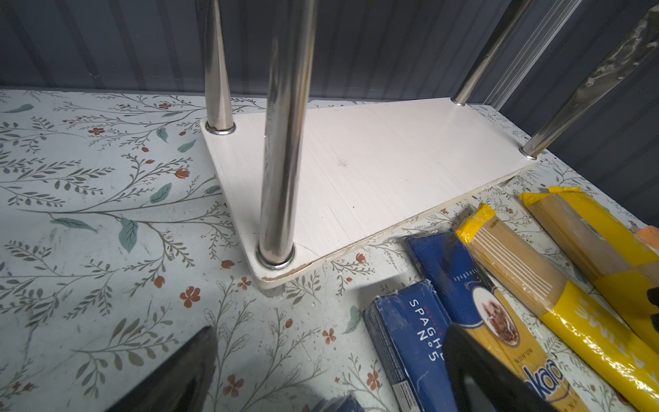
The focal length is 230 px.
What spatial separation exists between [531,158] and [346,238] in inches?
15.33

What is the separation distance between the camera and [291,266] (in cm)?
17.6

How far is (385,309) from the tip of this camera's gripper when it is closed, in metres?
0.124

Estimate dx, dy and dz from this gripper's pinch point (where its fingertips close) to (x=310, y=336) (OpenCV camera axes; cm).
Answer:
(-1.7, 6.0, 11.5)

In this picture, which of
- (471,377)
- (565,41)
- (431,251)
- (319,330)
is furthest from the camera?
(565,41)

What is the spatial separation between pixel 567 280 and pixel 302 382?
0.344 meters

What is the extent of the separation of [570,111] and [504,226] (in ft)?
0.638

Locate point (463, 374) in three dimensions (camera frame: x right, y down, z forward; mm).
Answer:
(48, 56, 82)

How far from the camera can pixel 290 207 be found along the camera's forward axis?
12.9 cm

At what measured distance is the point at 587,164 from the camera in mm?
584

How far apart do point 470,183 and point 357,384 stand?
25.6 centimetres

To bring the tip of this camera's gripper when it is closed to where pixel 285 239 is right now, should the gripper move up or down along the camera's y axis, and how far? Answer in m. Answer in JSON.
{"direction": "up", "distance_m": 0.031}

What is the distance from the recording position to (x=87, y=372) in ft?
0.534

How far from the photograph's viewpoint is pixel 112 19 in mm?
329

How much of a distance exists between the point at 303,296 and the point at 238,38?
1.360 ft

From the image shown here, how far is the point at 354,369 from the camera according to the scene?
201 millimetres

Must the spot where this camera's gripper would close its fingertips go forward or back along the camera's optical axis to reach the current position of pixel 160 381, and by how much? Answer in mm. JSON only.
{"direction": "back", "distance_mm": 29}

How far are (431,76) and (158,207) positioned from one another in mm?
657

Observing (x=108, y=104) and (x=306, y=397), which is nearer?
(x=306, y=397)

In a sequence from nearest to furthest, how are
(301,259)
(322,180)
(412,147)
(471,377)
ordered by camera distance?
(471,377) < (301,259) < (322,180) < (412,147)

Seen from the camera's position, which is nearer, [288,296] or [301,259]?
[301,259]

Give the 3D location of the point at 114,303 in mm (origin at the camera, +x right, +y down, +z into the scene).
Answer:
(-178, 75, 190)

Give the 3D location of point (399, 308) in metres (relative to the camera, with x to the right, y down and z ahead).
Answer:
(0.062, 0.084, 0.204)

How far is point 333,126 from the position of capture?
30.9cm

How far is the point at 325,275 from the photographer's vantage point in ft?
0.817

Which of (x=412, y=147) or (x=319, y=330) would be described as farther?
(x=412, y=147)

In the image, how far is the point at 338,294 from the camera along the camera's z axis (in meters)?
0.239
